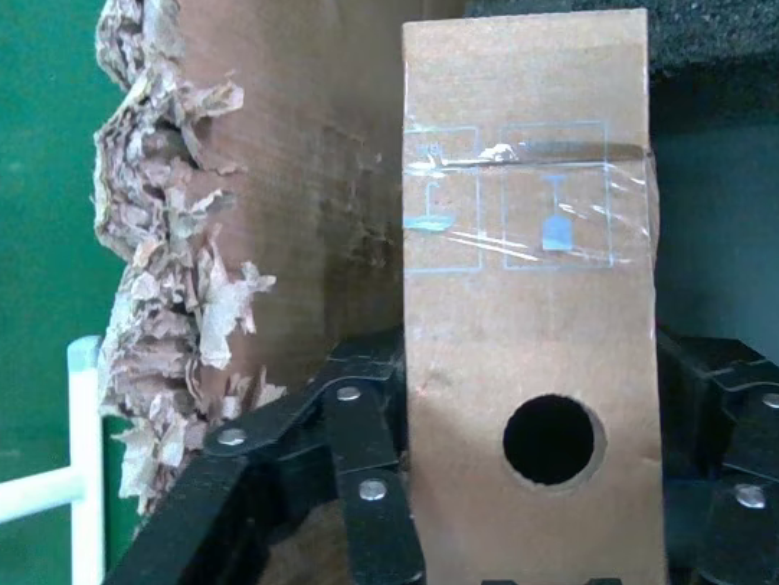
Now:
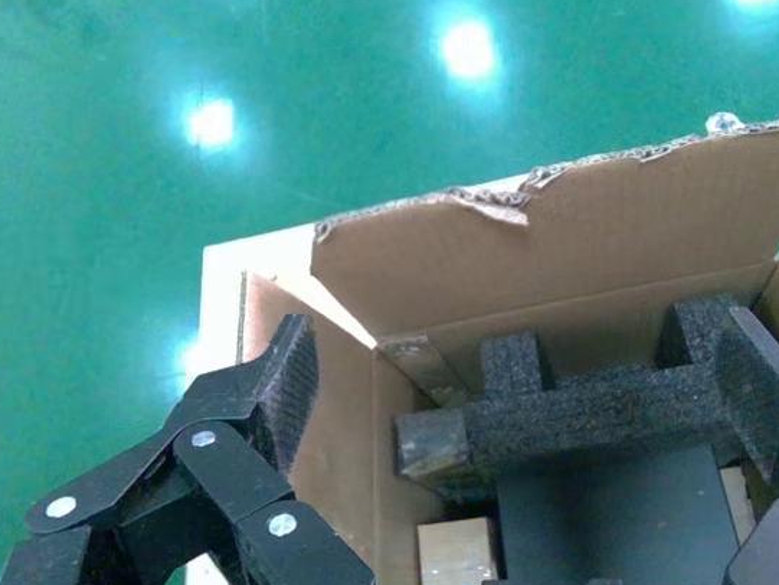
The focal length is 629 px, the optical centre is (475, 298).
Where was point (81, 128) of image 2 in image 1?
out of view
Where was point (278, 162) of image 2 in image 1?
out of view
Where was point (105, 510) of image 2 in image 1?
on the gripper
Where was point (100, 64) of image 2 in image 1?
out of view
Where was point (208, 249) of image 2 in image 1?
out of view
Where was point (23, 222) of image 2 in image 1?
out of view
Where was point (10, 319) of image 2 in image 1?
out of view
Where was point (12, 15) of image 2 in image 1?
out of view
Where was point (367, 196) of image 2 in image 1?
out of view
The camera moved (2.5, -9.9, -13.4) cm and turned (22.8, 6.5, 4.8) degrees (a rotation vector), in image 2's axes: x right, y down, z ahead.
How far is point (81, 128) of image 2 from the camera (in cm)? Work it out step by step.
Match in image 1: out of view, so can't triangulate
Depth by eye ≈ 58.8 cm
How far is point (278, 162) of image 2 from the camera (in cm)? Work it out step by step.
Match in image 1: out of view, so can't triangulate
Depth by eye ≈ 53.7 cm
